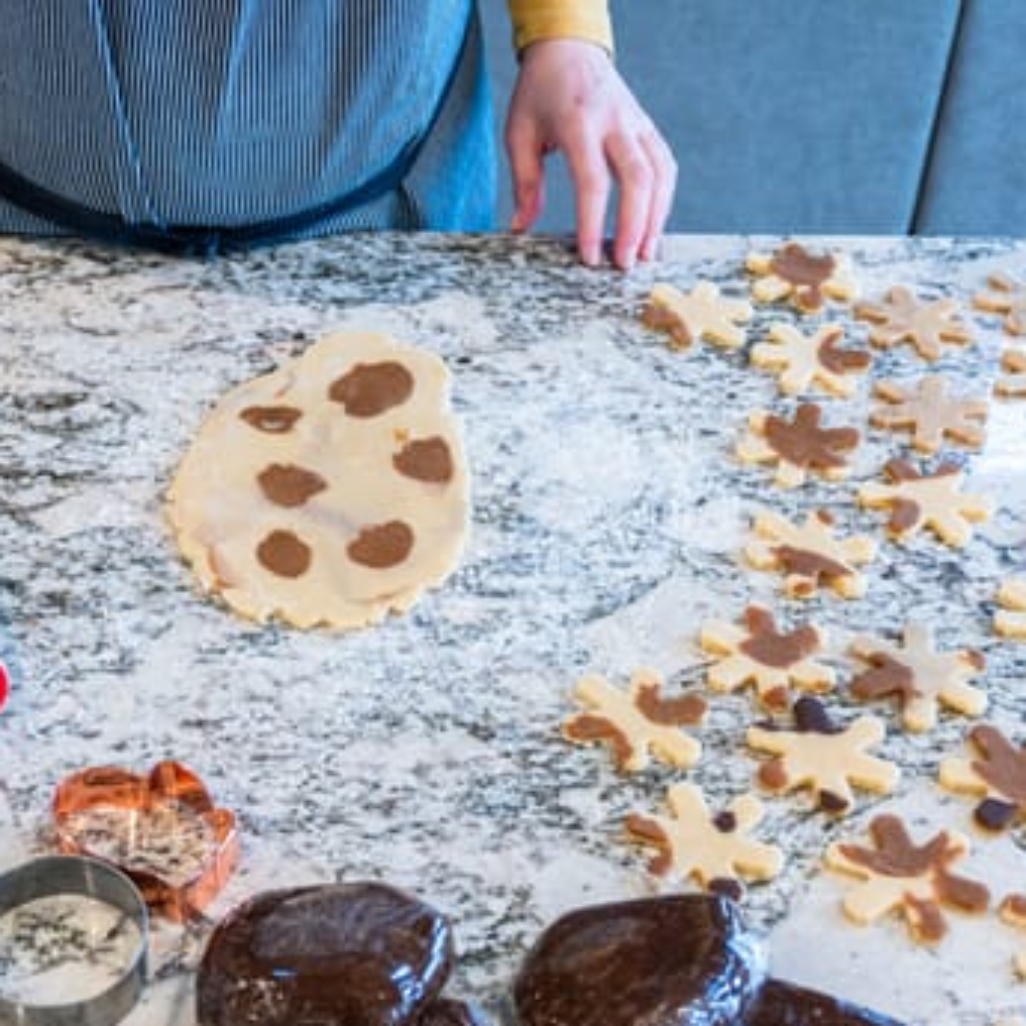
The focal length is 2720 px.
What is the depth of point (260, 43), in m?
1.617
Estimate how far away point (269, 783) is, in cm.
134.6
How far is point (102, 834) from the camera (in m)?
1.319
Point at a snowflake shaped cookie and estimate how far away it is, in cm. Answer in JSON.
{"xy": [1018, 783], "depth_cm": 135.7}
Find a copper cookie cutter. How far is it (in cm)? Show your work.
Pixel: (150, 831)
Opposite edges: (60, 783), (230, 875)
Size in the image = √((230 − 60)² + (875 − 783)²) = 193 px
True size ≈ 9.4 cm
Depth = focal length × true size / size in the image = 2720 × 9.4 / 193 = 132.5 cm
